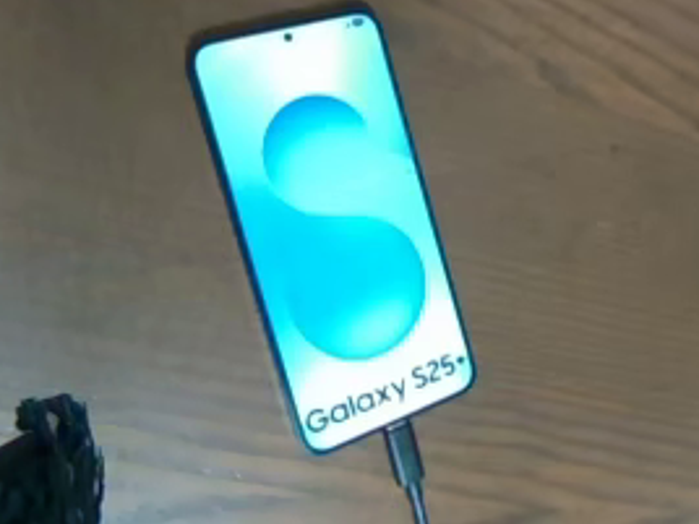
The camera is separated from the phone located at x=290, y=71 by 311 millimeters.
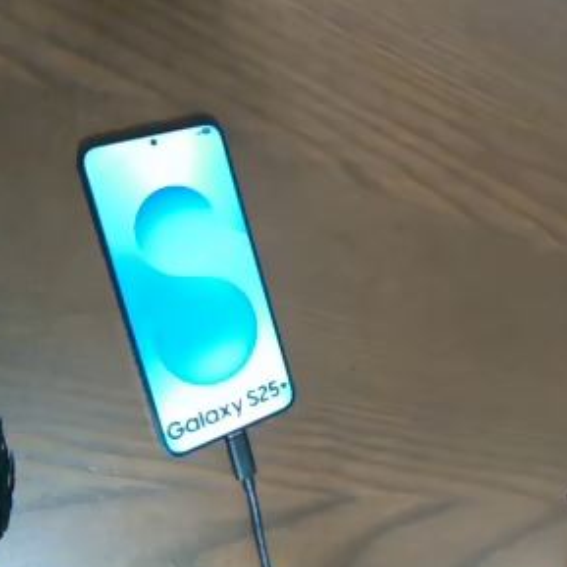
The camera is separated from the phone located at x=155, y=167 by 311 millimeters.
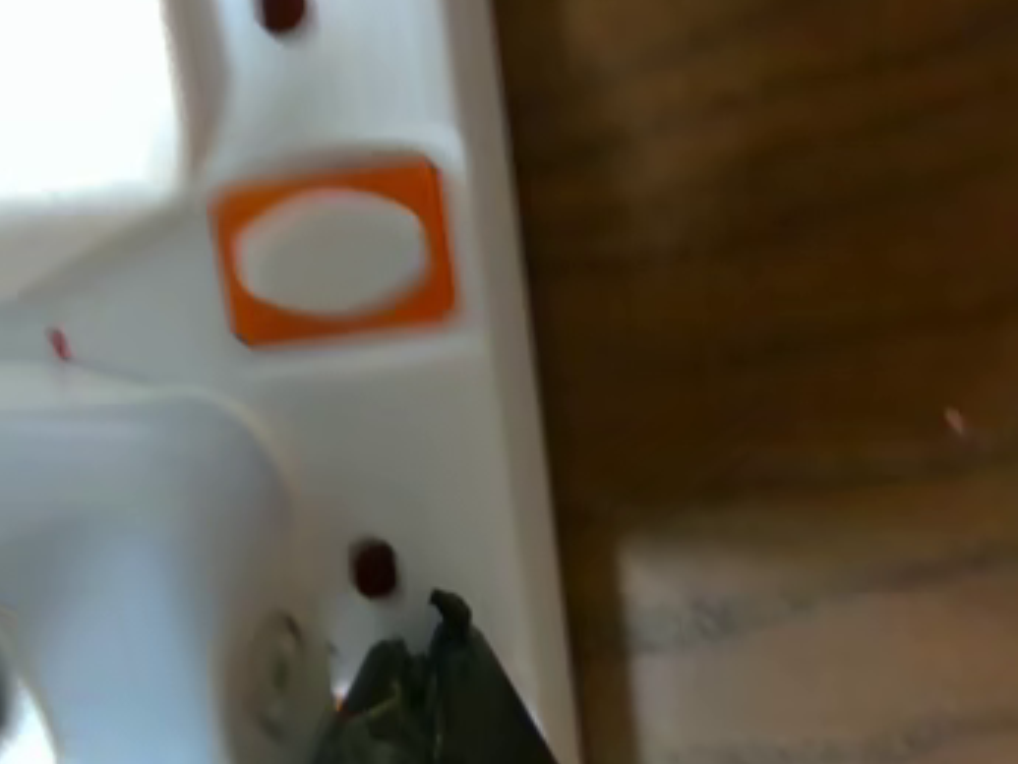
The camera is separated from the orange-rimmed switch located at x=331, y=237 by 90 millimeters.
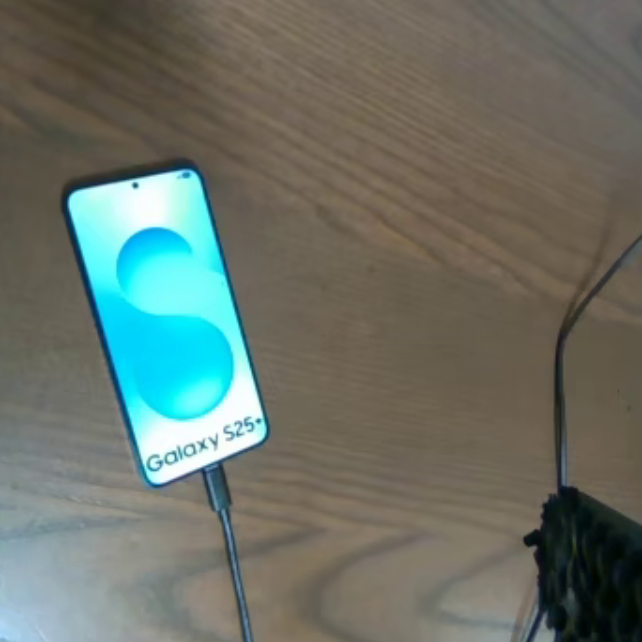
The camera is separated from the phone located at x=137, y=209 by 308 millimeters.
